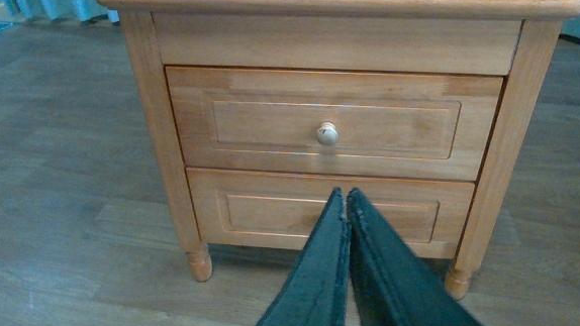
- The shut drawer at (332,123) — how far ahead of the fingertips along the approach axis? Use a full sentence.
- Counting only the direction the gripper points, the shut drawer at (332,123) is ahead of the jaw tips by 322 millimeters.
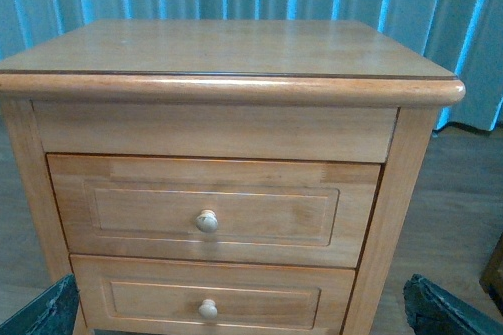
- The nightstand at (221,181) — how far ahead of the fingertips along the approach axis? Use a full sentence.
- Counting only the direction the gripper points, the nightstand at (221,181) is ahead of the jaw tips by 319 millimeters.
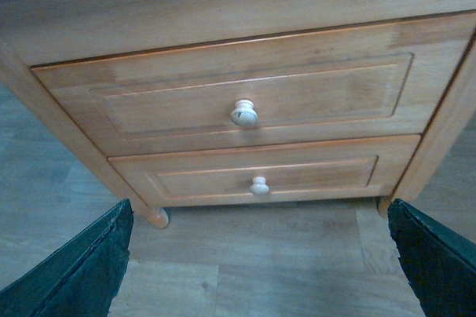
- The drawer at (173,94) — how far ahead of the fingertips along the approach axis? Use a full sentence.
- Counting only the direction the gripper points, the drawer at (173,94) is ahead of the jaw tips by 198 millimeters.
